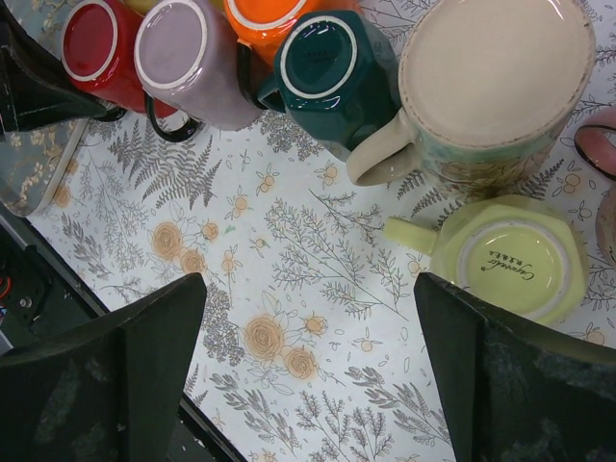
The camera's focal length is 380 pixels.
Query: In a mirror-image copy of this photo, is the cream mug at column 495, row 71 to the right or left of the lavender mug at column 185, row 45?
Result: left
Query: Working left-to-right across the frame, which of the lavender mug at column 185, row 45 and the yellow-green mug at column 507, row 249 gets handled last, the lavender mug at column 185, row 45 or the yellow-green mug at column 507, row 249?
Result: the yellow-green mug
Query: Suppose someone stood far beyond both objects, looking straight back toward the camera. Which would be nearer to them, the cream mug at column 495, row 71 or the orange mug at column 262, row 23?
Result: the orange mug
Query: To bring the yellow-green mug at column 507, row 249 horizontally closer to the orange mug at column 262, row 23, is moving it leftward in the image the wrong way?
Result: no
Query: Between the cream mug at column 495, row 71 and the orange mug at column 262, row 23, which would max() with key set to pixel x return, the cream mug at column 495, row 71 or the orange mug at column 262, row 23?
Result: the cream mug
Query: If a depth image from this camera shows near things brighter, would the cream mug at column 495, row 71 appear brighter than the lavender mug at column 185, row 45?
Result: yes
